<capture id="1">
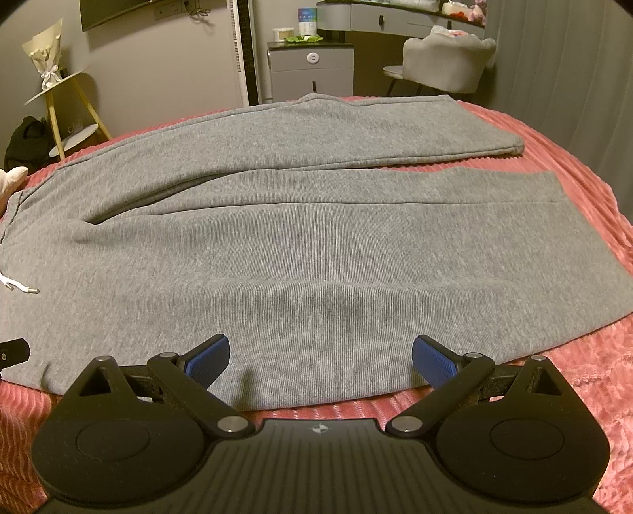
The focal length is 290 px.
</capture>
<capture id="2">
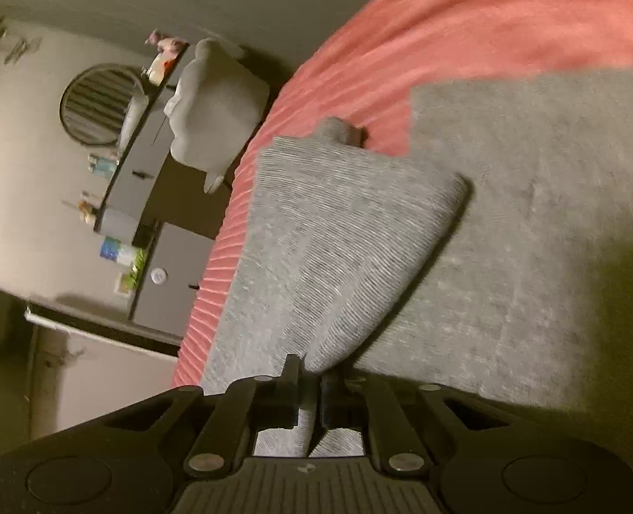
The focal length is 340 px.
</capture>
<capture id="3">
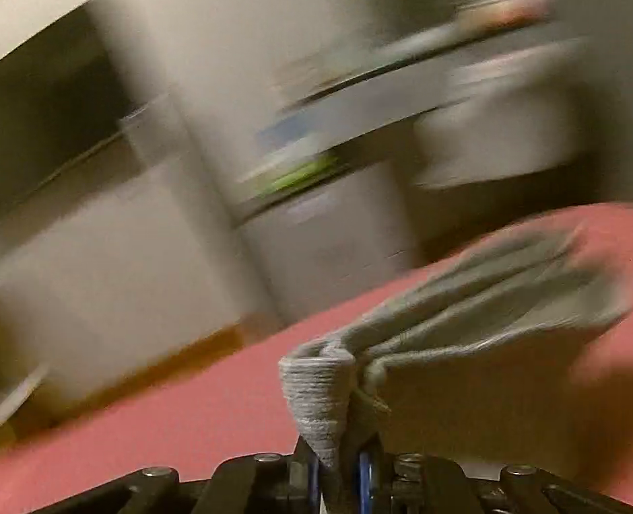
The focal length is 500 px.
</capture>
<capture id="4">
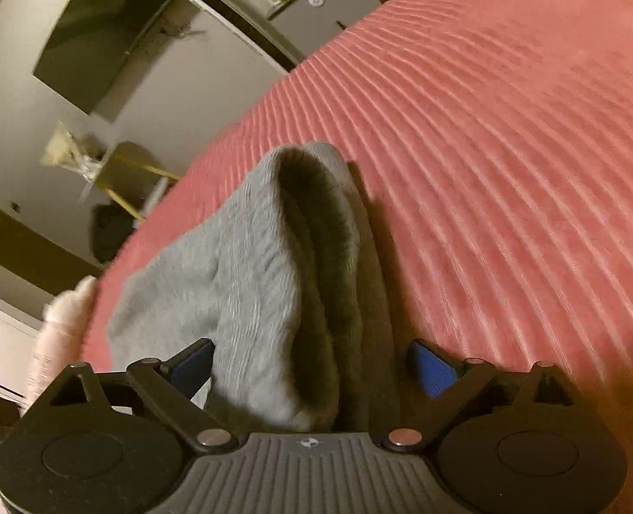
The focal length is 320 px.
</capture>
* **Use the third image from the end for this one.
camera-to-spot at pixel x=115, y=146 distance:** 1336 millimetres
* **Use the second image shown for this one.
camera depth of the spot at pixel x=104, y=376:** 1473 millimetres
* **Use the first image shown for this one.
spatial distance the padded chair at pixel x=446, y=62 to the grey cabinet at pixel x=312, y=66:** 647 millimetres
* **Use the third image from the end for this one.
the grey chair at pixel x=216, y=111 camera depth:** 1034 millimetres
